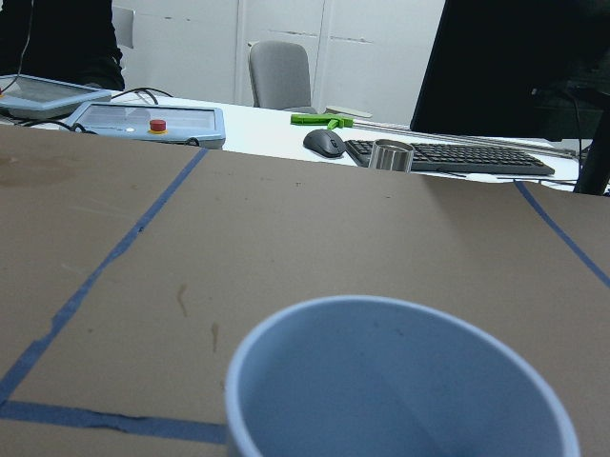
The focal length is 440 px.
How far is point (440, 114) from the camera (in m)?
0.618
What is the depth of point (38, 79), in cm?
108.9
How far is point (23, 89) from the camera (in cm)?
98.9
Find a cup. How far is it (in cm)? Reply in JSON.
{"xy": [346, 375], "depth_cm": 14.2}
